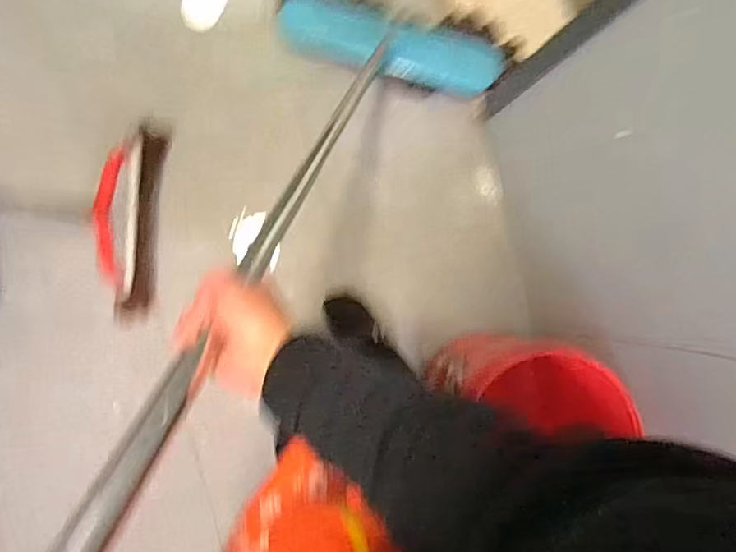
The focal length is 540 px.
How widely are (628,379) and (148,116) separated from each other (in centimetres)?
101.9

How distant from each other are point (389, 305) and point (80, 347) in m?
0.692

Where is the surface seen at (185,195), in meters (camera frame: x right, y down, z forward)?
(-0.384, -0.170, 1.139)

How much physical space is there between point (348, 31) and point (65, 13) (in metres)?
0.572

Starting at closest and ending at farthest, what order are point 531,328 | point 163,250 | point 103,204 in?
1. point 103,204
2. point 163,250
3. point 531,328

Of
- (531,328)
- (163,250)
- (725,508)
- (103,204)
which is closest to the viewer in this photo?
(725,508)

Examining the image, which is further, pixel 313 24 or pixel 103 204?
pixel 313 24

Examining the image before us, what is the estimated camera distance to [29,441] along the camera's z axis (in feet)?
3.797

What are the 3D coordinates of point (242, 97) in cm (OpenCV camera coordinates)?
(-26.9, -38.5, 115.2)

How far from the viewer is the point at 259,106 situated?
1155 millimetres

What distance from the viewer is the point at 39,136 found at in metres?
1.082

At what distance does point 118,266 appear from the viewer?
40.70 inches

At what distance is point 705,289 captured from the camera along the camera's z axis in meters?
0.704

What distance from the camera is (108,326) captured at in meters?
1.245

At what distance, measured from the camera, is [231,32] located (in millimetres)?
1136

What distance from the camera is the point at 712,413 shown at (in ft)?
2.408

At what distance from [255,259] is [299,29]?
811 millimetres

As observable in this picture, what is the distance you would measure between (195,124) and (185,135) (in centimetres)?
3.2

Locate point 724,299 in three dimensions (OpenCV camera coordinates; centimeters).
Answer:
(44.9, 2.9, 67.4)

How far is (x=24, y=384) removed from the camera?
3.757ft

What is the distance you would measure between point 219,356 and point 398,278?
81.8 cm

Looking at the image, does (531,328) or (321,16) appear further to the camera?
(531,328)
